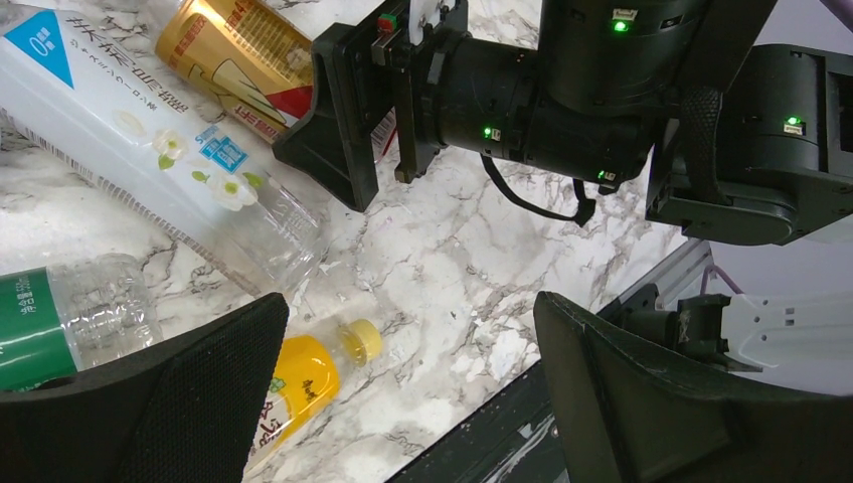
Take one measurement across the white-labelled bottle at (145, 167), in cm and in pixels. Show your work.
True size ≈ 5.7 cm
Edges: (122, 201), (186, 110)
Apparent size = √((186 − 122)² + (201 − 110)²) = 111 px
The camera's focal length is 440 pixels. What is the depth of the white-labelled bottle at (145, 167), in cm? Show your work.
Distance = focal length × true size ÷ apparent size = 440 × 5.7 ÷ 111 = 22.6 cm
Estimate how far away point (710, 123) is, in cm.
16.6
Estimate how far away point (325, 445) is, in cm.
31.6
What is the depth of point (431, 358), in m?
0.380
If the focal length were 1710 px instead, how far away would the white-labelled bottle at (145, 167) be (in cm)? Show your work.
Distance = focal length × true size ÷ apparent size = 1710 × 5.7 ÷ 111 = 87.8 cm
